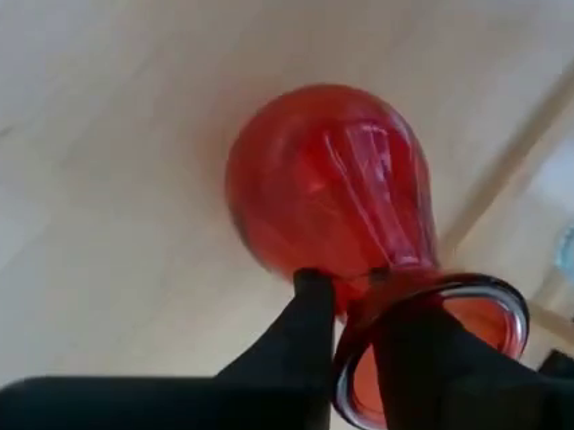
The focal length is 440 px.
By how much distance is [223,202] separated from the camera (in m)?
0.158

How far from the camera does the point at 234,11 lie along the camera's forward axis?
13.7 centimetres

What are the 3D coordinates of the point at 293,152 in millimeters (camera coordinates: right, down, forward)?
(2, -18, 125)

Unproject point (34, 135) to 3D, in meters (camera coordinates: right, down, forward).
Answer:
(-0.070, -0.022, 0.123)

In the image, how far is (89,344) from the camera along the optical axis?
15.2 cm

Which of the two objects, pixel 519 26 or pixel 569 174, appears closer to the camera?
pixel 519 26

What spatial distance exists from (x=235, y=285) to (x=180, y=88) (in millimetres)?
77

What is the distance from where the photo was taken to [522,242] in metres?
0.268

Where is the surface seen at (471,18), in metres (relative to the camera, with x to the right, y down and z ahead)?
(0.081, -0.086, 0.185)

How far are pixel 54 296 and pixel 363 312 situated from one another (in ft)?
0.338

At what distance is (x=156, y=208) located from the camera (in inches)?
5.79

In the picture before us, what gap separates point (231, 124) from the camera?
14.9 cm

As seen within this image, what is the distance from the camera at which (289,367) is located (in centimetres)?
6.0

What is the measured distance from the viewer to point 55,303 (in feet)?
0.464

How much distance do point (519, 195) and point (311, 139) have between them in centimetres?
18.1

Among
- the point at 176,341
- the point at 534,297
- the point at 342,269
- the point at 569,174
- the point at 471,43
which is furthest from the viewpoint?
the point at 534,297

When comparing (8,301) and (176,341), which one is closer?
(8,301)

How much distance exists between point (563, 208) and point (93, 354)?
287 mm

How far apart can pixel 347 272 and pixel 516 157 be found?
17.7cm

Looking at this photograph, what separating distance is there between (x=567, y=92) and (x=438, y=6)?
11.8cm

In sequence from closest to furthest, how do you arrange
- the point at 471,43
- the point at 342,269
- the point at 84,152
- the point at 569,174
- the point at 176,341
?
the point at 342,269, the point at 84,152, the point at 176,341, the point at 471,43, the point at 569,174

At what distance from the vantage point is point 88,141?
0.427 ft
